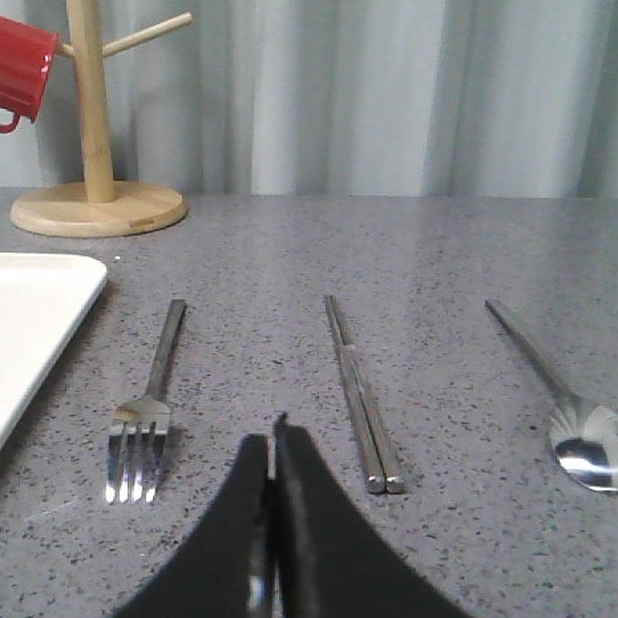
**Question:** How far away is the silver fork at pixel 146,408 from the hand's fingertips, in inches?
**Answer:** approximately 6.8 inches

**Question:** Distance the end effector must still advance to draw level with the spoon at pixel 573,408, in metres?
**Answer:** approximately 0.174 metres

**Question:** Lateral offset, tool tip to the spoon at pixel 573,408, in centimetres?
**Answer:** right: 14.0 centimetres

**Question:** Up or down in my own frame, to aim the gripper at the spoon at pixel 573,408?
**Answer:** down

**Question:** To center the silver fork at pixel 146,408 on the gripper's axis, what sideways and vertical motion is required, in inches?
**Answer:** left: 2.1 inches; down: 2.8 inches

